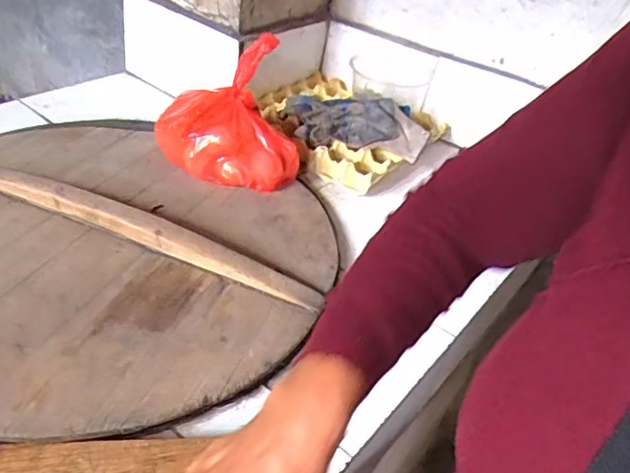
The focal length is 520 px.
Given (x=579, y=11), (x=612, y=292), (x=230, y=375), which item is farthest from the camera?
(x=579, y=11)

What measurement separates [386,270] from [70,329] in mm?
332

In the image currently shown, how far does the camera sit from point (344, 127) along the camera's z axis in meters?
0.859

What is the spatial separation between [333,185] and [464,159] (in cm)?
45.4

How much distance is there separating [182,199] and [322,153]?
23.4cm

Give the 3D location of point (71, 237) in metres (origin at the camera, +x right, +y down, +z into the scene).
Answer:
(-0.297, 0.001, 0.611)

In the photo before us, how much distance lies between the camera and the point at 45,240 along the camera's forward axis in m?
0.597

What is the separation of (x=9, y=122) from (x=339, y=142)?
547mm

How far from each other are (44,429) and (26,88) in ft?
5.770

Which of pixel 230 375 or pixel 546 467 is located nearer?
pixel 546 467

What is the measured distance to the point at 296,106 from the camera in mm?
892

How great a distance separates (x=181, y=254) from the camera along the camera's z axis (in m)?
0.594

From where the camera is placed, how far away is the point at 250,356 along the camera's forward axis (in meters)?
0.506

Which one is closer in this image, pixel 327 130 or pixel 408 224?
pixel 408 224

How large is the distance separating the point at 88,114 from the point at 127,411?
69.4cm

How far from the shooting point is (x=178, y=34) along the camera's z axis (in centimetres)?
99.3

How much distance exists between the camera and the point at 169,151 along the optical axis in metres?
0.778

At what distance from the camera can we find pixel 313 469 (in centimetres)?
27.7

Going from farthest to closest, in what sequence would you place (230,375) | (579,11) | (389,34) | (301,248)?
(389,34), (579,11), (301,248), (230,375)

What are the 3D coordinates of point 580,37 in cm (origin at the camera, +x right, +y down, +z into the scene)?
(38.8, -29.0, 82.0)

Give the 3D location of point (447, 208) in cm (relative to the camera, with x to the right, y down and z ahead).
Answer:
(8.7, -1.8, 35.7)

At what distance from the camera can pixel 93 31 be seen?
1.414 meters

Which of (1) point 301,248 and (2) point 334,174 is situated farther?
(2) point 334,174
